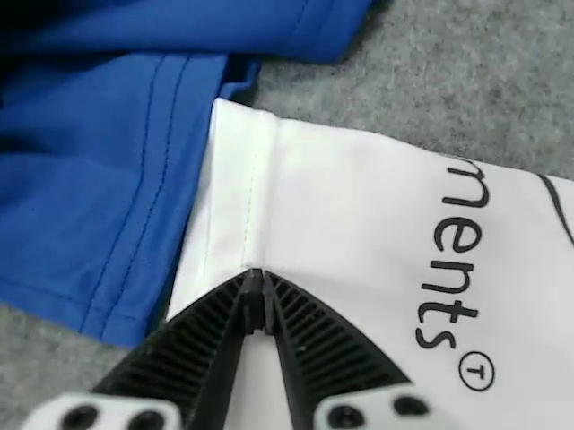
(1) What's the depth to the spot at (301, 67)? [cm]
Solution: Maybe 13.8 cm.
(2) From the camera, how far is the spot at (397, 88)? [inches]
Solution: It's roughly 5.6 in from the lens.
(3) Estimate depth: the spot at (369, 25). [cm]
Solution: 14.3 cm, roughly.
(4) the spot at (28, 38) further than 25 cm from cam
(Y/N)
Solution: N
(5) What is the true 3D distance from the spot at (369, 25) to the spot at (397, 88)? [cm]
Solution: roughly 2.4 cm
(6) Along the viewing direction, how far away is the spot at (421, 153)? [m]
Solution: Depth: 0.129 m.
